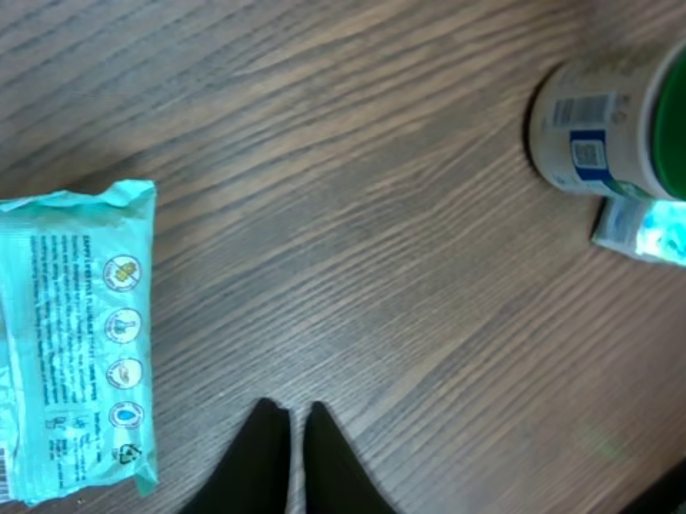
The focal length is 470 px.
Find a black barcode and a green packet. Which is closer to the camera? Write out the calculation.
Black barcode: at (585, 109), depth ≈ 19.7 cm
Green packet: at (23, 271), depth ≈ 13.9 cm
Comparison: 13.9 < 19.7
Closer to the camera: green packet
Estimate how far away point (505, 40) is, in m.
0.215
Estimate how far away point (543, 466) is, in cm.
28.7
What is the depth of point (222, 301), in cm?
19.7
